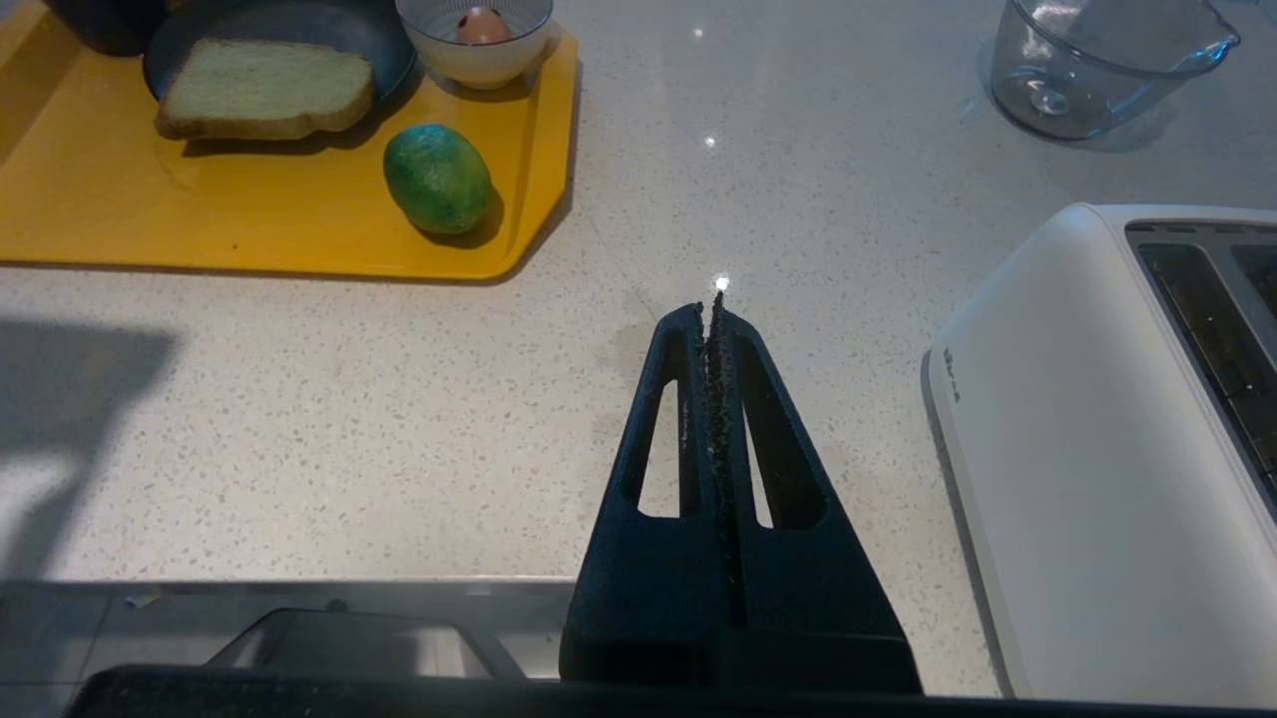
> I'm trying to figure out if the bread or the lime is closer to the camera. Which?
The lime.
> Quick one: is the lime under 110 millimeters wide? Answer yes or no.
Yes.
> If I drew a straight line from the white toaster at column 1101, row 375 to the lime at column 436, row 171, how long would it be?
357 millimeters.
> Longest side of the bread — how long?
137 millimeters.
